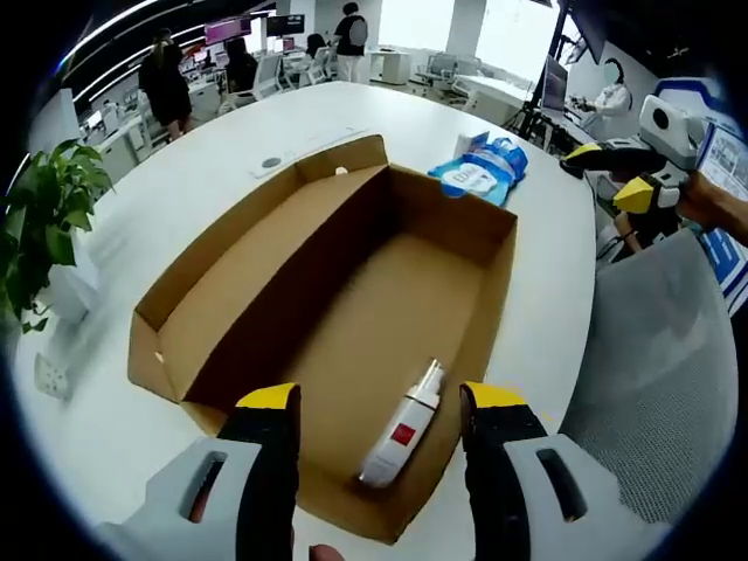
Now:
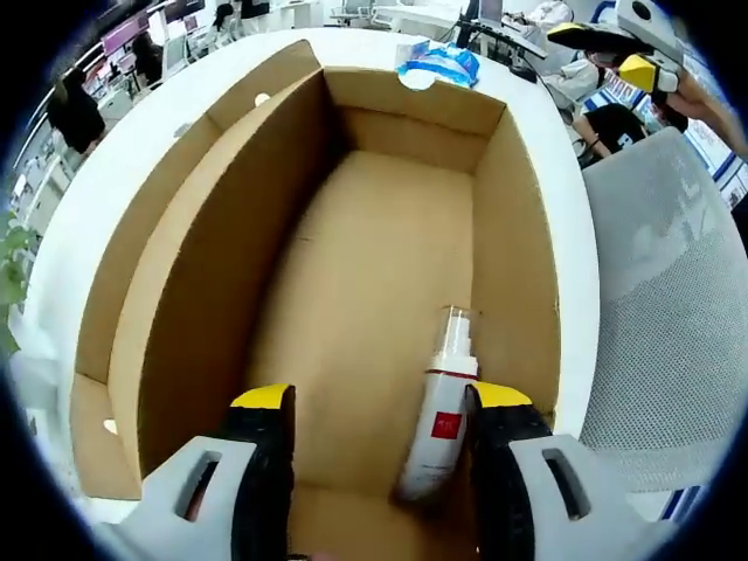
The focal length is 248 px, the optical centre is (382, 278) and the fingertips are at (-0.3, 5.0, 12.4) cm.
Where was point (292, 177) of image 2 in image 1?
[353, 243]
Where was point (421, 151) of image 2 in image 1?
[452, 242]
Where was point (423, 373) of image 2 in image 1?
[402, 400]
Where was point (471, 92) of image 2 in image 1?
[492, 205]
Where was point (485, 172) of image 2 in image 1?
[492, 268]
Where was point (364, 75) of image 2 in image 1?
[416, 178]
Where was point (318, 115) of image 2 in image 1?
[380, 199]
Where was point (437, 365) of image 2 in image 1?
[411, 393]
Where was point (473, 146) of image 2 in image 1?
[490, 245]
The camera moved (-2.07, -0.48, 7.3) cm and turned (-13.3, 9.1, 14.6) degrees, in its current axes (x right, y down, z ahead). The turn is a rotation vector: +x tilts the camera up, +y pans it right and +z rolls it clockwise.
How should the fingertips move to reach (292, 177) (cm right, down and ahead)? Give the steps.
In image 1: (353, 243)
Lens distortion: too large to triangulate
Depth by eye ~ 16.5 cm
Right of the camera ~ -6.7 cm
Down from the camera ~ -7.6 cm
From the fingertips = (right, down, depth) - fingertips = (-6.7, -7.6, 16.5) - (-0.3, 5.0, 12.4) = (-6.4, -12.6, 4.1) cm
Between the fingers? no
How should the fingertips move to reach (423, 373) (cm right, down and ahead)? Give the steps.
In image 1: (402, 400)
Lens distortion: too large to triangulate
Depth by eye ~ 15.1 cm
Right of the camera ~ 2.7 cm
Down from the camera ~ 6.1 cm
From the fingertips = (right, down, depth) - fingertips = (2.7, 6.1, 15.1) - (-0.3, 5.0, 12.4) = (3.0, 1.1, 2.7) cm
Between the fingers? no
